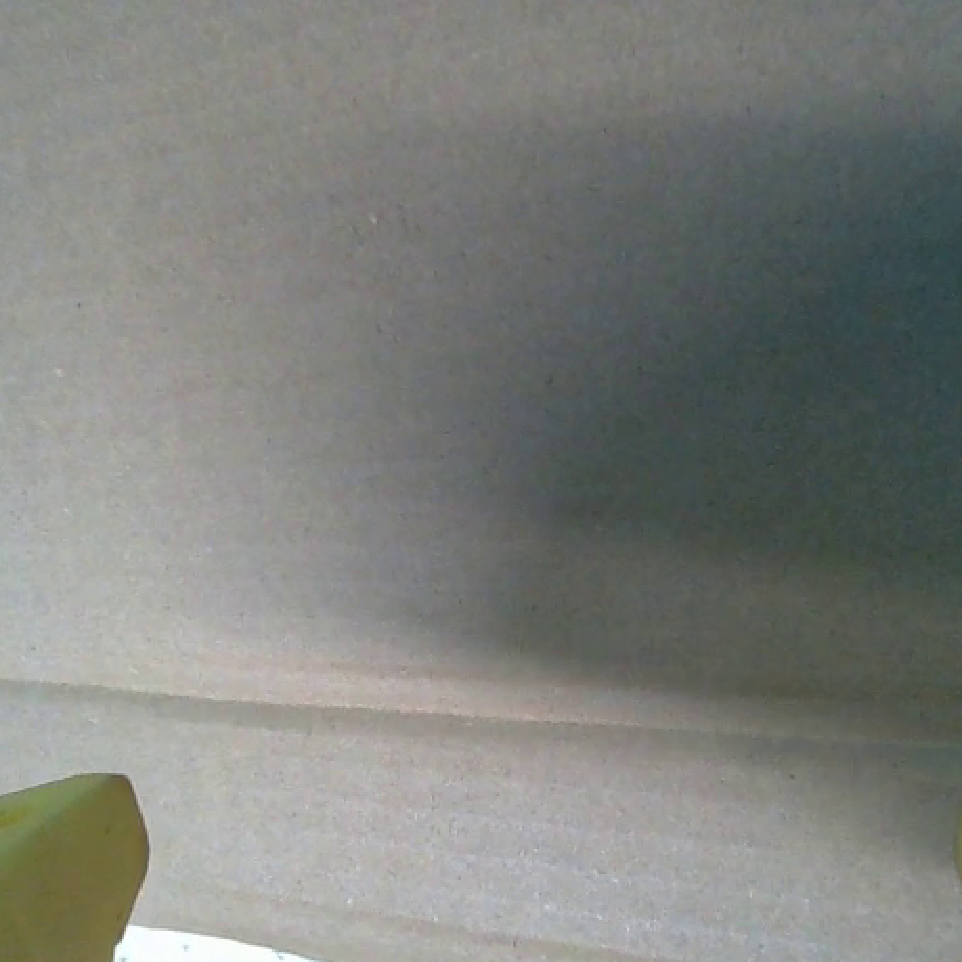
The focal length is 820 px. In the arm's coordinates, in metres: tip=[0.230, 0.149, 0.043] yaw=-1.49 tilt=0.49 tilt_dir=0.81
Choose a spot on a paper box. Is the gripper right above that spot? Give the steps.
Paper box: pixel (533, 420)
Going straight down, the gripper lands at: (620, 720)
Error right in the image ≈ -0.012 m
Error up in the image ≈ 0.045 m
Image right, in the arm's axes = (cos(yaw), sin(yaw)) = (cos(-1.49), sin(-1.49)) = (0.081, -0.997)
Image up, in the arm's axes = (-sin(yaw), cos(yaw)) = (0.997, 0.081)
Move = error right * image right + error up * image up = -0.012 * (0.081, -0.997) + 0.045 * (0.997, 0.081) = (0.044, 0.016) m
Target = tip + move = (0.230, 0.149) + (0.044, 0.016) = (0.274, 0.165) m
Length of the move = sqrt(0.044^2 + 0.016^2) = 0.047 m
Lined up (within 0.02 m)? 0.047 >= 0.02, so no
